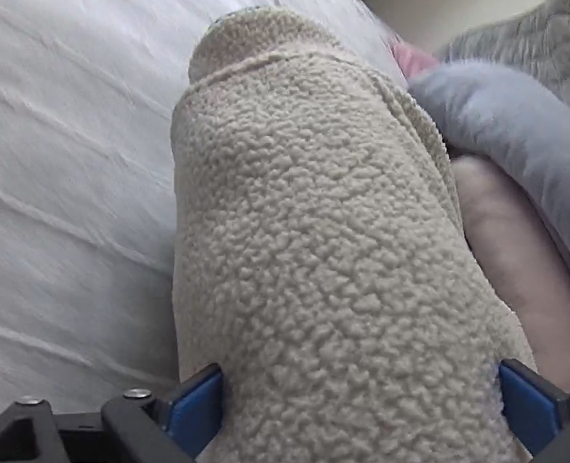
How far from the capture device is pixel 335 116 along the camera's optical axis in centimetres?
17.1

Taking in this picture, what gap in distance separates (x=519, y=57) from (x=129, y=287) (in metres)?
1.66

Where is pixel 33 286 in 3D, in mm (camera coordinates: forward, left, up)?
(199, 113, -23)

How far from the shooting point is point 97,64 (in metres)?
0.31

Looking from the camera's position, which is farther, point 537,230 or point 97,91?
point 537,230

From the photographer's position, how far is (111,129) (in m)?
0.29

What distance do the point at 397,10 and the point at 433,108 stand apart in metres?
1.45

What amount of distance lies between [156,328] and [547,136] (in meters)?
0.79

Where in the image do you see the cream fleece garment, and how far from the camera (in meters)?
[328, 254], 0.134 meters

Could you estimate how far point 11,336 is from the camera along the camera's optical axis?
176 millimetres

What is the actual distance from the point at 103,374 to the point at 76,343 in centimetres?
1.8

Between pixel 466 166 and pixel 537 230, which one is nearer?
pixel 537 230

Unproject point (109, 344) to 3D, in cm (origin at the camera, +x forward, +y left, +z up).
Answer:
(21.4, 8.2, -5.0)

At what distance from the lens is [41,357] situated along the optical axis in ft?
0.60

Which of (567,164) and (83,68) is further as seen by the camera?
(567,164)

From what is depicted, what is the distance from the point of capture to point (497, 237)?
2.602 ft

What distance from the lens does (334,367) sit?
116 millimetres

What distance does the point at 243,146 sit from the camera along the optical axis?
0.17 m

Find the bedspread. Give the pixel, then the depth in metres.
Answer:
(7, 134), 0.223 metres

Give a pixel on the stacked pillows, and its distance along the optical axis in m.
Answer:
[565,200], 0.706 m
